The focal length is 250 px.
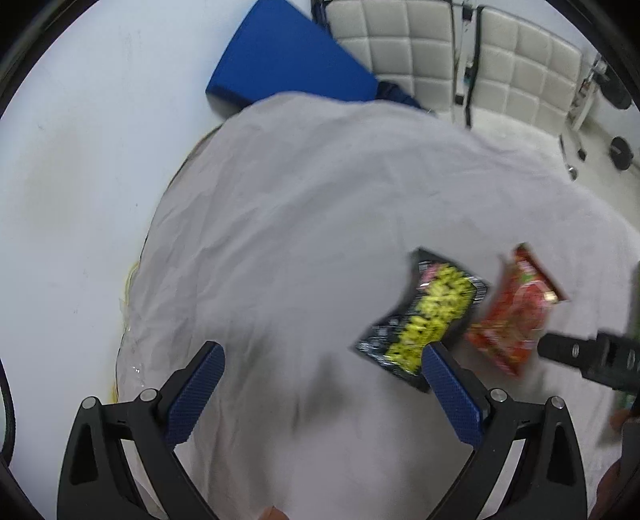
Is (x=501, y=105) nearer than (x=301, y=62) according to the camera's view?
No

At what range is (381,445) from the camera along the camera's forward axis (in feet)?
0.606

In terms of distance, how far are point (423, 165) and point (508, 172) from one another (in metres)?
0.117

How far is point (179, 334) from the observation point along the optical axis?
25.5 cm

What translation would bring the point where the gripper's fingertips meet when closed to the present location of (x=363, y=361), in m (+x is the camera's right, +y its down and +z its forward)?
(0.038, 0.047, 0.081)

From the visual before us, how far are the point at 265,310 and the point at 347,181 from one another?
0.164 meters

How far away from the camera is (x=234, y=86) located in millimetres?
310

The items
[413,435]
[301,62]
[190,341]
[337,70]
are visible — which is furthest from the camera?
[337,70]

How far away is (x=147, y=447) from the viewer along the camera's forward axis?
0.131ft

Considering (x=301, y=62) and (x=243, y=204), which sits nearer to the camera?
(x=243, y=204)

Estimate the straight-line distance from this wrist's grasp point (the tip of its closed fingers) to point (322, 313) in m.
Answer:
0.101

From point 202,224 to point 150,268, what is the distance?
0.105 m

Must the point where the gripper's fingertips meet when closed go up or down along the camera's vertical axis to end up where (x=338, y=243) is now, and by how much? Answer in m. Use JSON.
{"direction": "up", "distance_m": 0.063}

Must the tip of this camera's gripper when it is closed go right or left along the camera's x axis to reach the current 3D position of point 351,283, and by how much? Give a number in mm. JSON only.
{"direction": "right", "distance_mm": 29}

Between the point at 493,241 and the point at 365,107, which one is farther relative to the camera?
the point at 365,107

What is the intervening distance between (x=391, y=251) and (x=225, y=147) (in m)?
0.278

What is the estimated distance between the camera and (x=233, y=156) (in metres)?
0.301

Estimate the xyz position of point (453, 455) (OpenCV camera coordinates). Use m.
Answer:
(0.128, 0.179, 0.163)

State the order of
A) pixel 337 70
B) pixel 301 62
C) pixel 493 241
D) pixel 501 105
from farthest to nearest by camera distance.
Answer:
pixel 501 105 → pixel 337 70 → pixel 301 62 → pixel 493 241

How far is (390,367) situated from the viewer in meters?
0.202

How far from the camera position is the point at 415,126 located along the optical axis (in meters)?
0.264

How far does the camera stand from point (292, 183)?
10.68 inches

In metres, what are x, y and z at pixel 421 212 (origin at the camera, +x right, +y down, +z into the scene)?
(0.104, -0.062, 0.235)

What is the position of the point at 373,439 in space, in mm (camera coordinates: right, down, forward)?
(49, 157, 188)

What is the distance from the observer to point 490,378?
0.578 ft

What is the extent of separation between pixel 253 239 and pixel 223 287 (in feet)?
0.204

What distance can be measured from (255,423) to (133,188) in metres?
0.348
